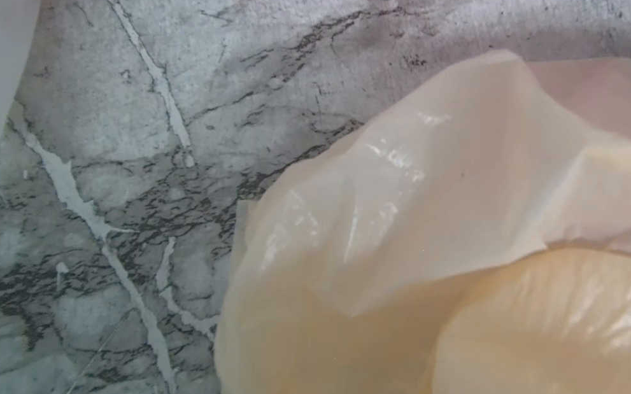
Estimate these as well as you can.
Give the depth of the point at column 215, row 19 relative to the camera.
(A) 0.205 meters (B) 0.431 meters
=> (A) 0.205 meters
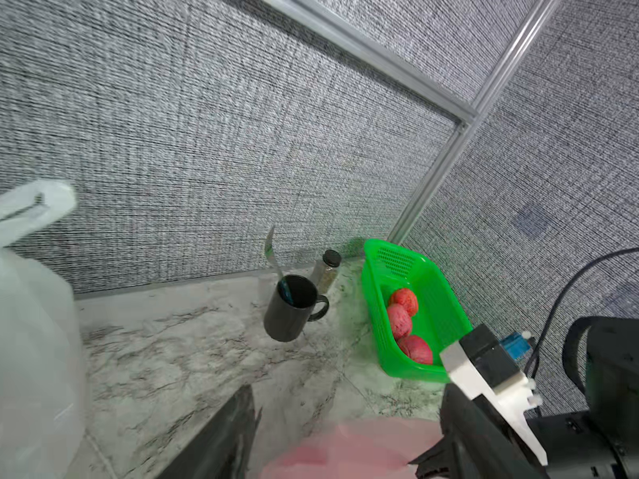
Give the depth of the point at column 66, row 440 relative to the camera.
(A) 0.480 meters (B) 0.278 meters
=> (B) 0.278 meters
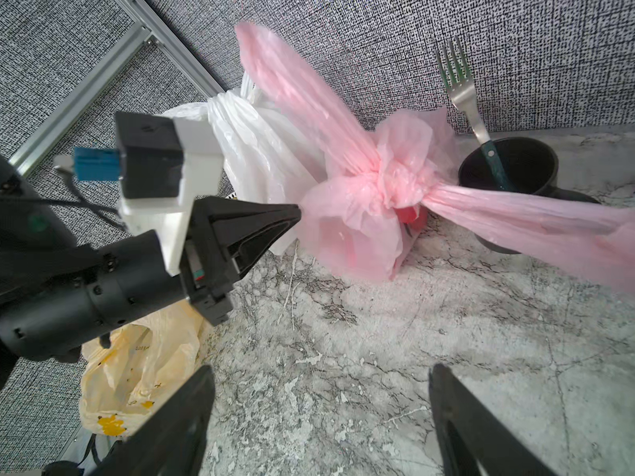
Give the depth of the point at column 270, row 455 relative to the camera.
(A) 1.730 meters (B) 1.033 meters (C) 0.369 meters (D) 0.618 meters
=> (C) 0.369 meters
